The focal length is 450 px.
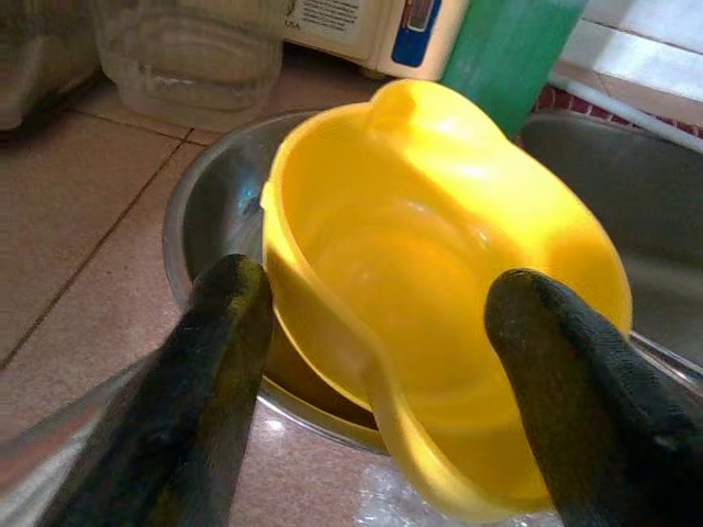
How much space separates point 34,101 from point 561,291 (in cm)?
21.2

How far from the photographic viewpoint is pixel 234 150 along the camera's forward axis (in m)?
0.19

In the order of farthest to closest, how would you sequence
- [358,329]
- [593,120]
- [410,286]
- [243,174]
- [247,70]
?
[593,120] > [247,70] > [243,174] > [410,286] > [358,329]

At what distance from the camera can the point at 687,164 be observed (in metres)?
0.37

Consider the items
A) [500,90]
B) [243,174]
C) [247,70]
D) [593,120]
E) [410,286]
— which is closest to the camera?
[410,286]

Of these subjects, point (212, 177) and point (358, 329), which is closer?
point (358, 329)

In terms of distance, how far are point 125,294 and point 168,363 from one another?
107 millimetres

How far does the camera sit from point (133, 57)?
0.21 m

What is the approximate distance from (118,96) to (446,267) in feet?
0.61

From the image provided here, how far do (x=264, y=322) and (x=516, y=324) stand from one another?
0.05 meters

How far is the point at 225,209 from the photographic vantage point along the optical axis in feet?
0.60

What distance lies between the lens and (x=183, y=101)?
0.719ft

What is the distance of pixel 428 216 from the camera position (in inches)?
7.00

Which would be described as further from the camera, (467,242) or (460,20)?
(460,20)

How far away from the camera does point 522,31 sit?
0.753 feet

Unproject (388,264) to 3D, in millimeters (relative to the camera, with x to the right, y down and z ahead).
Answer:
(12, 0, 165)

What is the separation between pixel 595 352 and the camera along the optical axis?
68 mm

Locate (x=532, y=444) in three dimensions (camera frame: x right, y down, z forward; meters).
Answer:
(0.033, 0.034, 0.082)

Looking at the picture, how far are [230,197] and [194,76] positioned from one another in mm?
77

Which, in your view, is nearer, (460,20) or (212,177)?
(212,177)

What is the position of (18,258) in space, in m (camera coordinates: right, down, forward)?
(-0.120, -0.002, 0.156)

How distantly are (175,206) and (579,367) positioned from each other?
0.481 feet

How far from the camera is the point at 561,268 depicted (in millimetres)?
158
